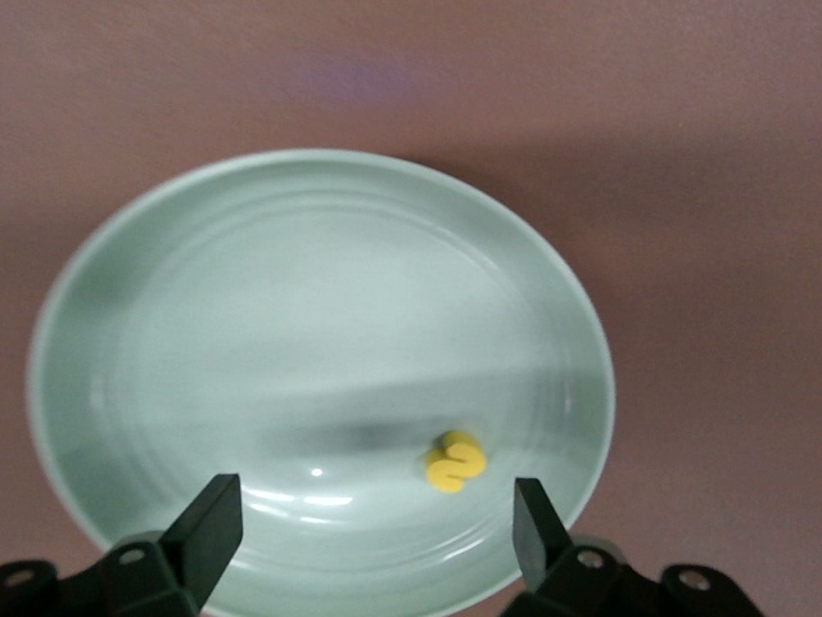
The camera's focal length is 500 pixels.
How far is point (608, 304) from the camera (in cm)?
18.6
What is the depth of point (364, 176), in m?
0.149
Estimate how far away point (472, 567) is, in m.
0.215
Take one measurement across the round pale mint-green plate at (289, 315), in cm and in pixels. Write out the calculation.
Actual span ≈ 18.9 cm
Opposite edges: (28, 383), (612, 383)
Apparent span = 612 − 28 = 584 px
